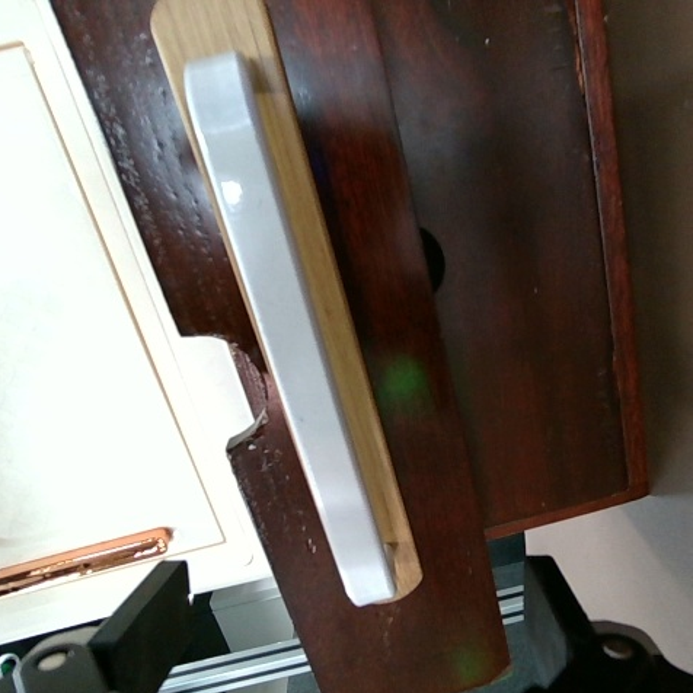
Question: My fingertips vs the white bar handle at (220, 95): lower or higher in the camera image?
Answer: lower

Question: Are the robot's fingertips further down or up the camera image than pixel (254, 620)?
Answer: up

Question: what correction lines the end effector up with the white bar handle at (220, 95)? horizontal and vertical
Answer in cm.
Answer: 2.7 cm left / 11.6 cm up

